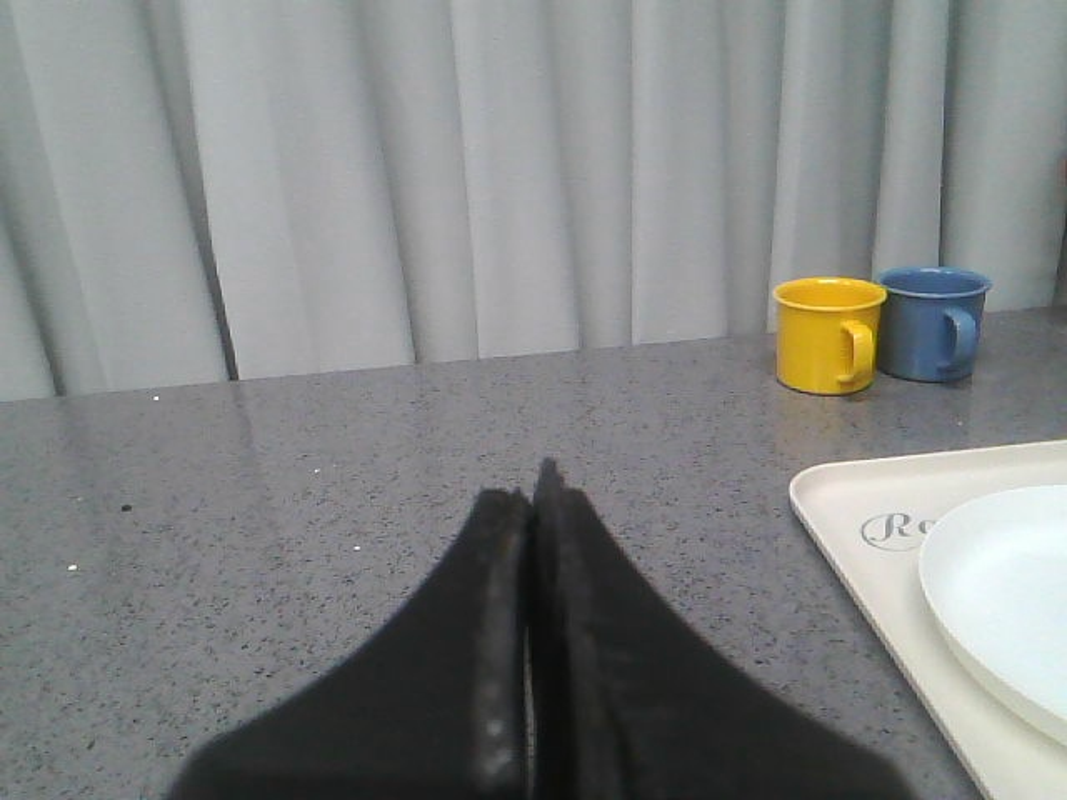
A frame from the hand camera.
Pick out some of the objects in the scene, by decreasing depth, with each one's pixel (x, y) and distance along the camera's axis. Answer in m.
white curtain: [192, 190]; 0.662 m
blue mug: [931, 315]; 0.580 m
yellow mug: [827, 325]; 0.569 m
beige tray: [871, 519]; 0.434 m
white plate: [992, 572]; 0.382 m

